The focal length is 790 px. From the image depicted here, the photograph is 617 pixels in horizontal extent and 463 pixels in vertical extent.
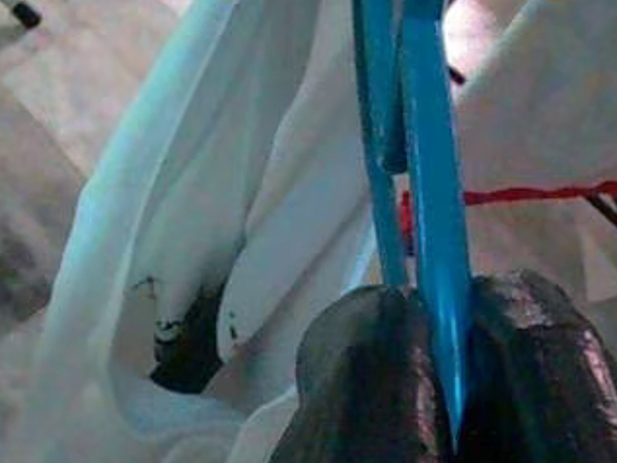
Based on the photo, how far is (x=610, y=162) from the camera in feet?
2.367

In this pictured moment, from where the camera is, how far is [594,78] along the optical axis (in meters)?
0.617

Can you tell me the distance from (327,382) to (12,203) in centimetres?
84.4

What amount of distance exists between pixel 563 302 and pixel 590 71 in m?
0.580

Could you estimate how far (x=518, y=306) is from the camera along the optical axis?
78 mm

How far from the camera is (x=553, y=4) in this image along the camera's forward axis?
0.546m

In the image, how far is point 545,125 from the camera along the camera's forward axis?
0.646 m

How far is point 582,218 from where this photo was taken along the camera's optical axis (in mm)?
1108

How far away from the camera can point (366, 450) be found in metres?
0.061

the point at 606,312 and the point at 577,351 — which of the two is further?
the point at 606,312

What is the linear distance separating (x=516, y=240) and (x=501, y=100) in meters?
0.465

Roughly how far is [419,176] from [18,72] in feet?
3.062

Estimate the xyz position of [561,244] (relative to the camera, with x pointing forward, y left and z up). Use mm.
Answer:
(1064, -358, -19)

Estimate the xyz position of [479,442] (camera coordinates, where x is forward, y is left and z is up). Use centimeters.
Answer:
(7.1, -1.6, -2.0)

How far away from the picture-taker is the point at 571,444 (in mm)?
60

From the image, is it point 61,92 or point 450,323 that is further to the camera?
point 61,92

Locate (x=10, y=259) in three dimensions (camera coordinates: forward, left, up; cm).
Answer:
(81.7, 30.0, -3.0)

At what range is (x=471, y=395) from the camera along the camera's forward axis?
7.5 cm

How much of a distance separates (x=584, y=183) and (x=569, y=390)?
73.0 cm

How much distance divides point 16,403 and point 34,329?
0.255 ft

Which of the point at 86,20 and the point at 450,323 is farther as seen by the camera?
the point at 86,20
